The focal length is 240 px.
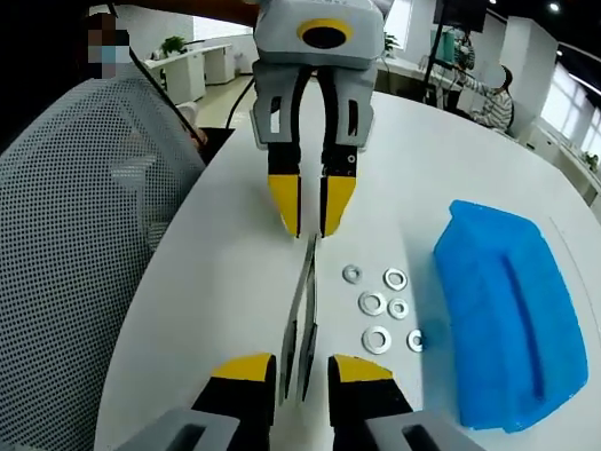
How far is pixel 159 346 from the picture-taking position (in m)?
0.12

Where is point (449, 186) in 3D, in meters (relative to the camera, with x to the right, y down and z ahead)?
(0.195, -0.056, 0.273)

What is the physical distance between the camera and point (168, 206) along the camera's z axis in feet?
0.77

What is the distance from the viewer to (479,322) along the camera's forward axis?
0.360 feet

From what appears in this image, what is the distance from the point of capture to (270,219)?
0.684ft

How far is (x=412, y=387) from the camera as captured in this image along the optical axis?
0.371 feet

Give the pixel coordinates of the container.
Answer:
(509, 311)

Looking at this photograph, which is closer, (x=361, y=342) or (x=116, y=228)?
(x=361, y=342)

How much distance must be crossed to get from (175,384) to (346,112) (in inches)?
8.11

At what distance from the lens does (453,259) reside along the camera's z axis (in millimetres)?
153

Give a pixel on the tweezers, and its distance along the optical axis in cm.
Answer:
(310, 300), 15.6 cm

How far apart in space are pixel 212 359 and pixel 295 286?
75 mm

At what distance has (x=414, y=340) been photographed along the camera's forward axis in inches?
5.35

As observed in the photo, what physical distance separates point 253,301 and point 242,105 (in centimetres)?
283.6

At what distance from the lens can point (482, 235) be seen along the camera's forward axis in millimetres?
175

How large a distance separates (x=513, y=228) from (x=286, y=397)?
0.783 ft

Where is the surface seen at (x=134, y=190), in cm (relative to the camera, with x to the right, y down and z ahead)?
(-15.8, -3.7, 19.1)

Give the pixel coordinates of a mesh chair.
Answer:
(52,232)

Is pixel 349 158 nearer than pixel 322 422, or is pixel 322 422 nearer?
pixel 322 422
